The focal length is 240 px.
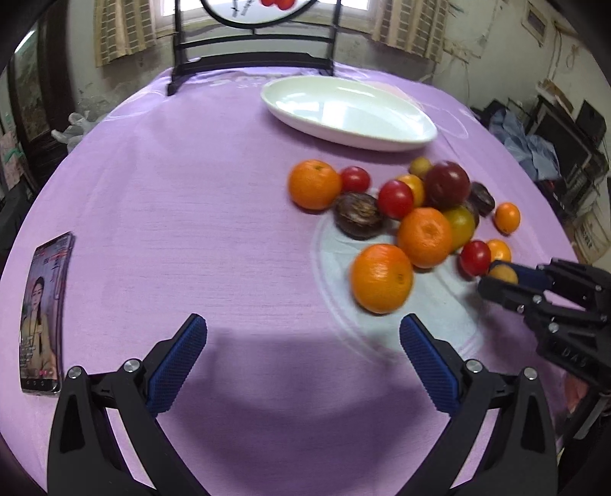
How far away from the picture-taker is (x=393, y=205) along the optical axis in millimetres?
158

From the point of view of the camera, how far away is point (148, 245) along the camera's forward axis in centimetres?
15.8

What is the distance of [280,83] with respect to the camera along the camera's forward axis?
304mm

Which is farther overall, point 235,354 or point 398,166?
point 398,166

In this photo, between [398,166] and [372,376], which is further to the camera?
[398,166]

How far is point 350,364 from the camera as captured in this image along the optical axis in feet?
0.417

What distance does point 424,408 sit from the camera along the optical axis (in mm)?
110

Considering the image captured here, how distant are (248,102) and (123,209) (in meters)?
0.250

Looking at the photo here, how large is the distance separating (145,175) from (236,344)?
20.1 cm

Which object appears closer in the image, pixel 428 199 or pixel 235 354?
pixel 235 354

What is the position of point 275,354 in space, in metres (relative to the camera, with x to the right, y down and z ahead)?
(-0.016, 0.060, 0.127)

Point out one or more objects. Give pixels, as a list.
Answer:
- phone [43, 316]

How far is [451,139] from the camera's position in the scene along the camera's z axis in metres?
0.316

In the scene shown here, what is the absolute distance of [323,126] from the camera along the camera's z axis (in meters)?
0.210

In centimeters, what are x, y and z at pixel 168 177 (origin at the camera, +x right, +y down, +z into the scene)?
(-13.4, -7.4, 20.1)

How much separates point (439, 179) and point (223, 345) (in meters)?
0.196

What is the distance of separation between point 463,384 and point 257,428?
4.16 inches

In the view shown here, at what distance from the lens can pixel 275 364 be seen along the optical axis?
0.124 meters
